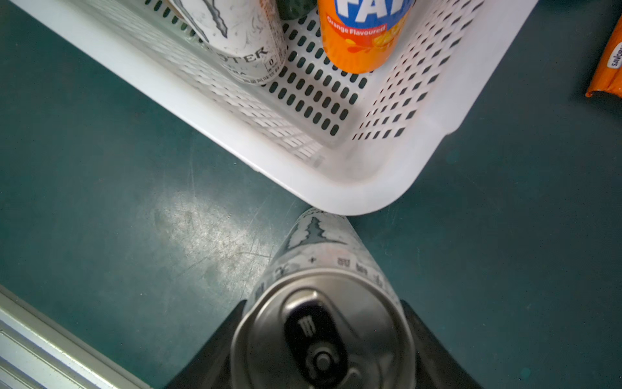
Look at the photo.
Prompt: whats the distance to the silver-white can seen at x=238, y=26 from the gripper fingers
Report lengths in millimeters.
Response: 151mm

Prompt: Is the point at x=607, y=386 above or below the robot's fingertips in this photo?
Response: below

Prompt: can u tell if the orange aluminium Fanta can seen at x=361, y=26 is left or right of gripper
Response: right

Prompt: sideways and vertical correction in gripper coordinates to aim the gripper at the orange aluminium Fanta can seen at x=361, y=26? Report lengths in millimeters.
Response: right 26mm, then up 113mm

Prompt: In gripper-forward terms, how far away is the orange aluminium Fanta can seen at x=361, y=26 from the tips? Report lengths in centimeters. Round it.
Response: 10cm

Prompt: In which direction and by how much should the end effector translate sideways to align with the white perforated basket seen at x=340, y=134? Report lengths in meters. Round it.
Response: right 0.02m

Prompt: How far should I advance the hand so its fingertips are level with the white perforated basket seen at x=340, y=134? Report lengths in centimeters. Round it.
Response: 14cm

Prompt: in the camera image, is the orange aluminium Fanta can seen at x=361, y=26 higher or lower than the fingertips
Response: higher

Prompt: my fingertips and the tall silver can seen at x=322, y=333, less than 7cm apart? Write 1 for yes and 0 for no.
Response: 1

